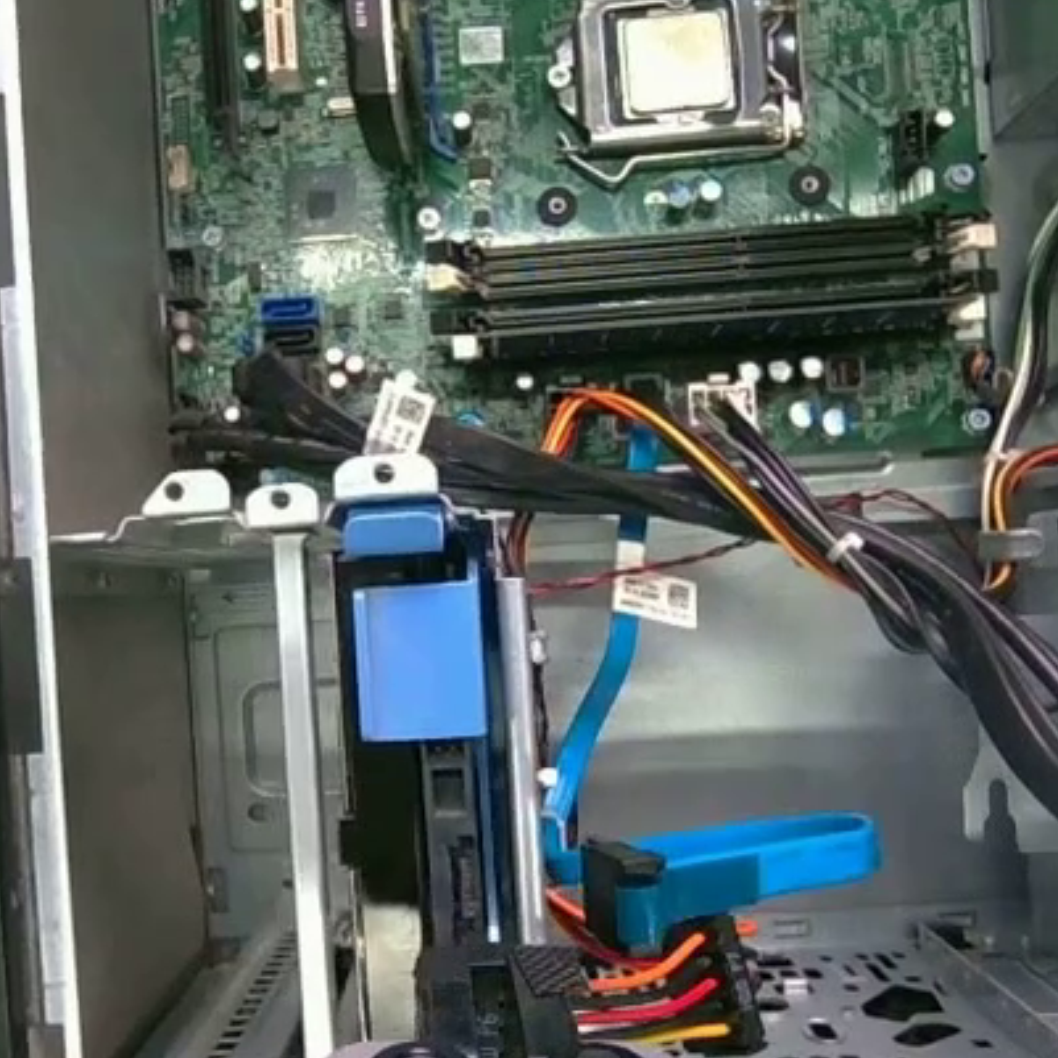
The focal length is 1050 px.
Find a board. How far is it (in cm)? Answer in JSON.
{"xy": [291, 215], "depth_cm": 32.4}
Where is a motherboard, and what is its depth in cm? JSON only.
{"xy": [515, 175], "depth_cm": 32.0}
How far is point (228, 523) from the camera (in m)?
0.186
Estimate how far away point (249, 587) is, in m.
0.337
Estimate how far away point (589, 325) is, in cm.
29.8
